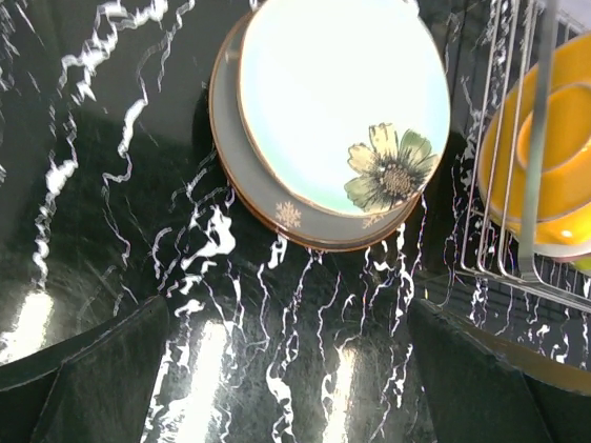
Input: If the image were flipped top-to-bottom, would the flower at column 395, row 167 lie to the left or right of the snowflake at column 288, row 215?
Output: right
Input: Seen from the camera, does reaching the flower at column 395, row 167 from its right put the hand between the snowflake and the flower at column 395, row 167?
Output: no
